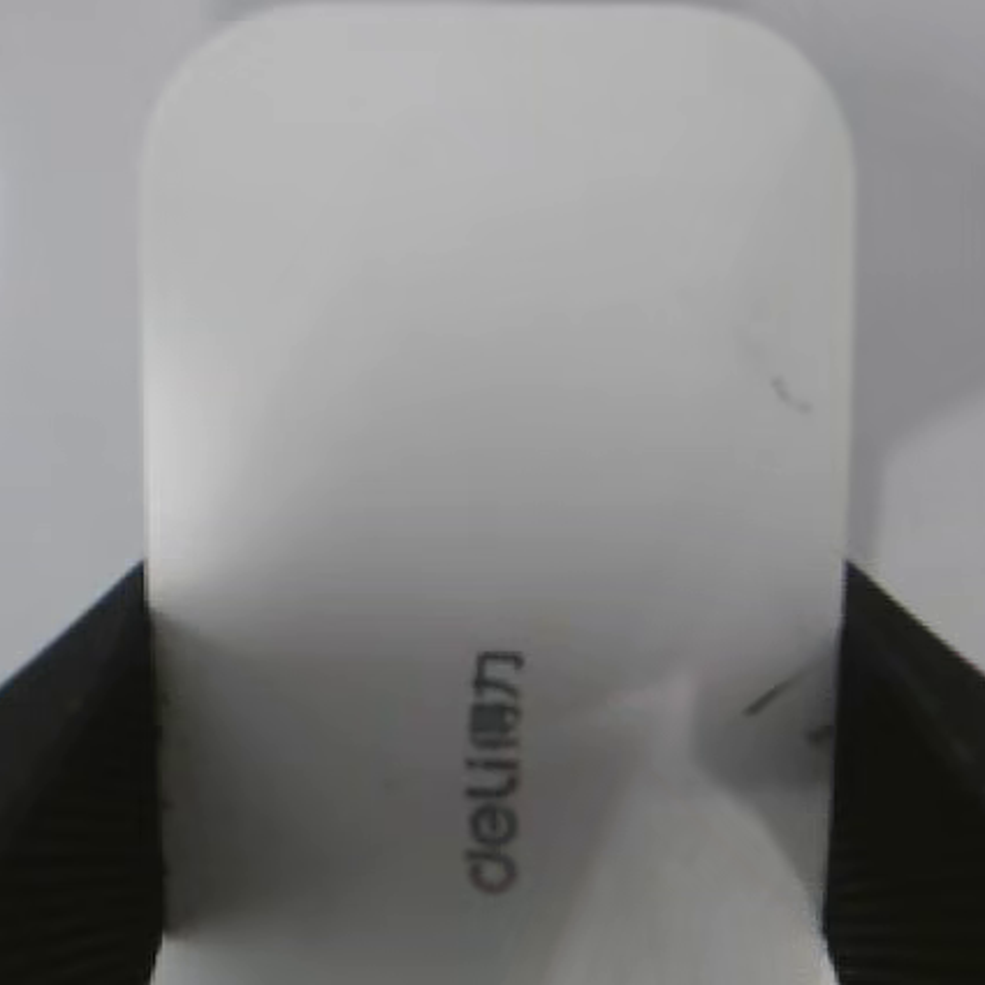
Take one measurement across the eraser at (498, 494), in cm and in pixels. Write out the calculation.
Actual span ≈ 6.1 cm
Edges: (147, 494), (847, 494)
Apparent span = 847 - 147 = 700 px
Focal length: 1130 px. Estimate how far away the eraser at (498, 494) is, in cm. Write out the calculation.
Depth = focal length * actual span / apparent span = 1130 * 6.1 / 700 = 9.8 cm
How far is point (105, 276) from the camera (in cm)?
15.8
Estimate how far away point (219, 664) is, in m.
0.101
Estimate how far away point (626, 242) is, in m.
0.096
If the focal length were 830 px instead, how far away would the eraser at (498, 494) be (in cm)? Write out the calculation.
Depth = focal length * actual span / apparent span = 830 * 6.1 / 700 = 7.2 cm
